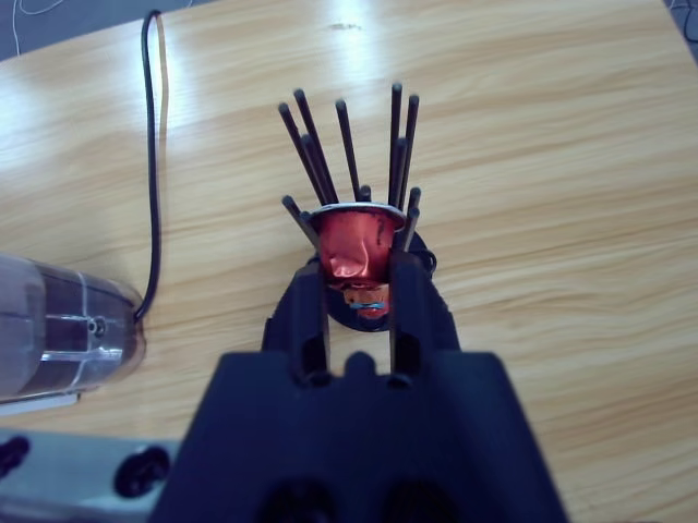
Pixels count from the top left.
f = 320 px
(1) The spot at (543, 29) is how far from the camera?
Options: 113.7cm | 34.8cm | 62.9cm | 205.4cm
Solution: 34.8cm
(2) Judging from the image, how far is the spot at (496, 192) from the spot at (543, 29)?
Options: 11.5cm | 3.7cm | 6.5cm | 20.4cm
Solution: 20.4cm
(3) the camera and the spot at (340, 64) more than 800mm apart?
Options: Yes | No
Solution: No
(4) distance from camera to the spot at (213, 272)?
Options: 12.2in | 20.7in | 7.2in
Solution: 12.2in
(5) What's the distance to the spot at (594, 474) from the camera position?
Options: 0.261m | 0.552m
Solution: 0.261m
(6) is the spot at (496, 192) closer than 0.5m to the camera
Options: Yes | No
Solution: Yes
